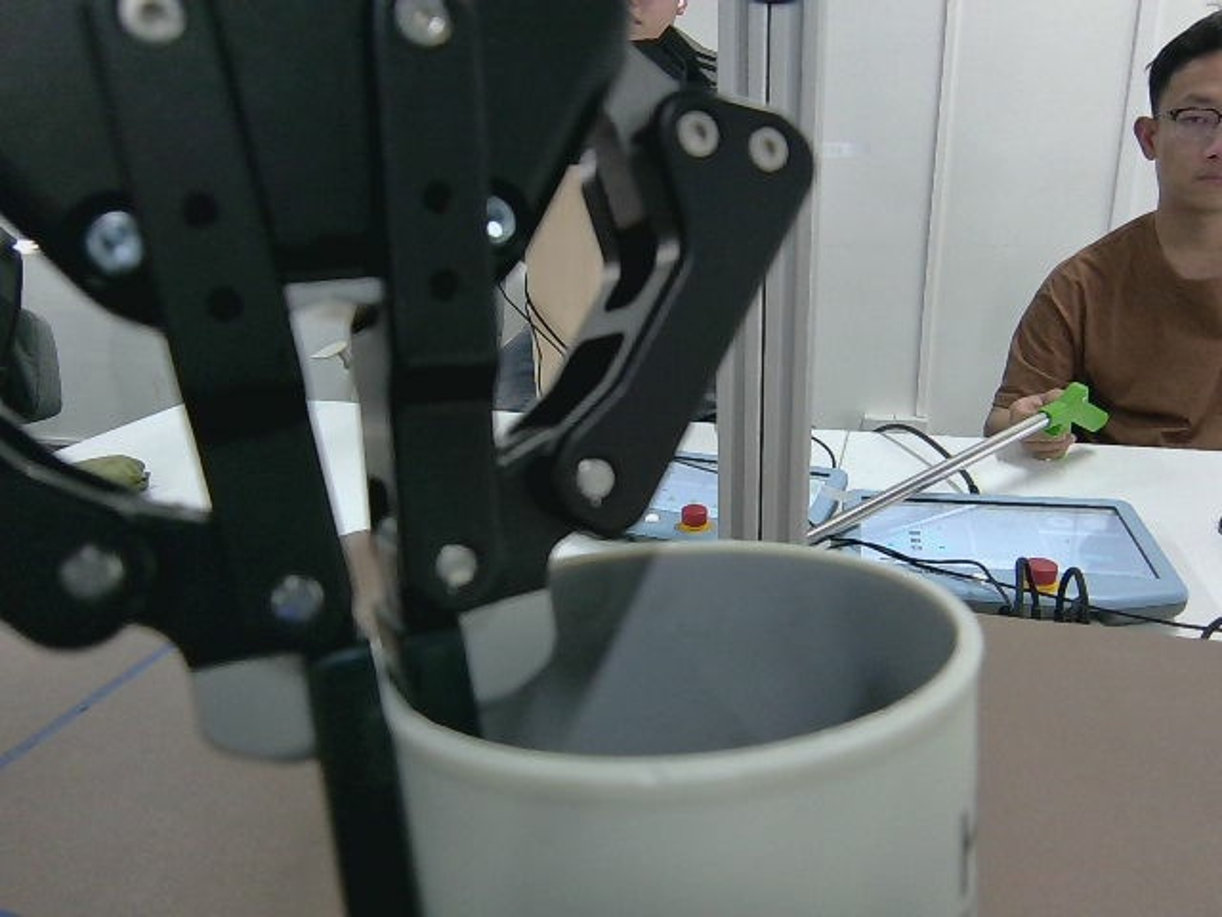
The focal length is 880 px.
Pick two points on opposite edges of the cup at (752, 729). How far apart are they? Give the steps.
Actual span ≈ 6.9 cm
Endpoints: (392, 729), (976, 729)
Span in pixels = 976 - 392 = 584 px
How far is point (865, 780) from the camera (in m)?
0.091
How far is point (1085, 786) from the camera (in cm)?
46.0
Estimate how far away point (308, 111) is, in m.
0.093
